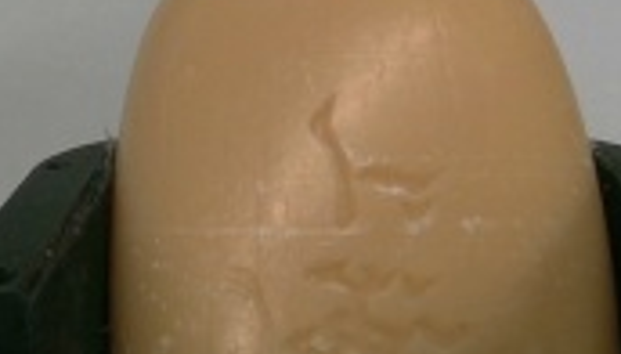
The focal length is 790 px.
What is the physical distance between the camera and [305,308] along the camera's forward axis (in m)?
0.075

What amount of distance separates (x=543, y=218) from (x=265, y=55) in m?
0.033

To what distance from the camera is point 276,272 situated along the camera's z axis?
0.250 feet

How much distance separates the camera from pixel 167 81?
0.086 m

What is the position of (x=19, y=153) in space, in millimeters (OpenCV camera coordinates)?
(-68, -6, 181)

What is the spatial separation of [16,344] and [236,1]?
0.044m

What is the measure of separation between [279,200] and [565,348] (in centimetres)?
3.2

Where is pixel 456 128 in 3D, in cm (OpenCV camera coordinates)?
(1.5, -0.5, 8.2)

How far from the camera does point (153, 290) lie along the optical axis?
0.079 meters

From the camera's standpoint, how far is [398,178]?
7.9 centimetres

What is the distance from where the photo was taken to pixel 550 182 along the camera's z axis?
0.273 ft

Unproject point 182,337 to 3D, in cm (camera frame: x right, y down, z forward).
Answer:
(-1.3, 1.6, 7.6)

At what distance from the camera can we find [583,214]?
84 millimetres

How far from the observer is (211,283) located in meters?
0.077

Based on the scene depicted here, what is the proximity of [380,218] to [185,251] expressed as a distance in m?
0.020

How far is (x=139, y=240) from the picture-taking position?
0.081 metres

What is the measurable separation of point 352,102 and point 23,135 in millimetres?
125
